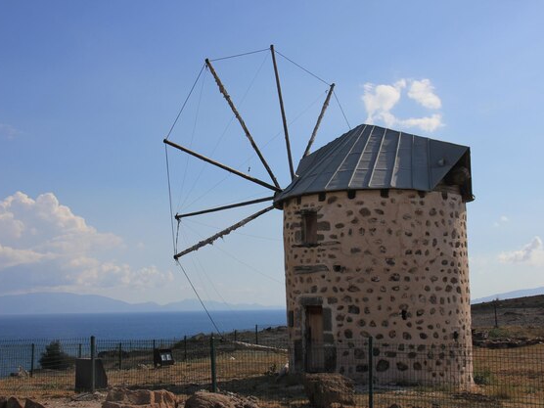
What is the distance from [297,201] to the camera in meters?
17.9

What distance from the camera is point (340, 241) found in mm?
16731

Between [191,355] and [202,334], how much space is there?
11292 mm

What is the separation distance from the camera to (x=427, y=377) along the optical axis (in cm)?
1605

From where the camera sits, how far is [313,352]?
1694 centimetres

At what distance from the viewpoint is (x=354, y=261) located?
648 inches

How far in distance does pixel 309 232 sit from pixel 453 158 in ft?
14.7

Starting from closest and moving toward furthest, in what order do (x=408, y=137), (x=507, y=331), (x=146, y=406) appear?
(x=146, y=406) < (x=408, y=137) < (x=507, y=331)

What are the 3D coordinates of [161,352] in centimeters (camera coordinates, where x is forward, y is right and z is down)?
(2558, -443, 599)

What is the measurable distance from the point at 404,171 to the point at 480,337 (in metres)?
12.1

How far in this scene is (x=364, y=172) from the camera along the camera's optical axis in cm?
1740

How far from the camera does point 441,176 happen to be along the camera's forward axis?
55.3ft

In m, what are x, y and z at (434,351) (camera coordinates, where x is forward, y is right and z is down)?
(16.22, 4.18, 3.79)

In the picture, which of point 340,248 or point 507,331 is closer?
point 340,248

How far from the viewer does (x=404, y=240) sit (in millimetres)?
16401

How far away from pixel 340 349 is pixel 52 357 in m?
19.7

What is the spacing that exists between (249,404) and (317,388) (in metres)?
1.59

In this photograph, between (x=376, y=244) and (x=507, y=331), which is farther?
(x=507, y=331)

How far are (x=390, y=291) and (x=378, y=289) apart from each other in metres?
0.32

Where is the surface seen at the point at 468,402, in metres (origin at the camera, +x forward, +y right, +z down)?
(13.49, 4.19, 4.24)

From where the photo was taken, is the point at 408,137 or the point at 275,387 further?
the point at 408,137

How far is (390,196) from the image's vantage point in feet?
54.4

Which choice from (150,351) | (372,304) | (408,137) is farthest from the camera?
(150,351)
